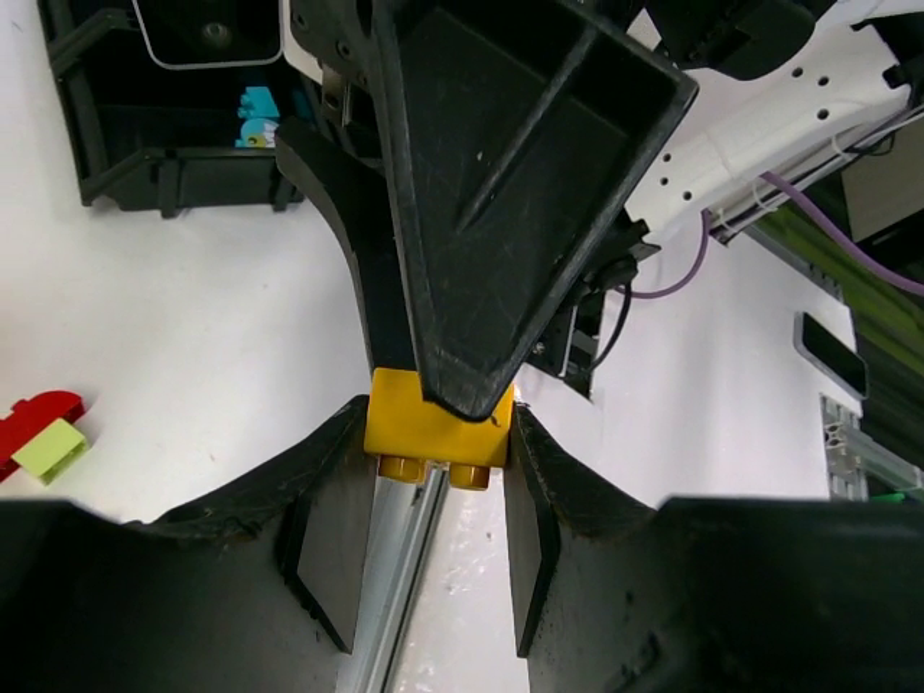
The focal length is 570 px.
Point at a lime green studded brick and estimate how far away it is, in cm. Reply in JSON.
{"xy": [49, 454], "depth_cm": 32.7}
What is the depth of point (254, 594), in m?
0.06
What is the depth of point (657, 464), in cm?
59.9
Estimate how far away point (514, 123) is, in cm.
11.6
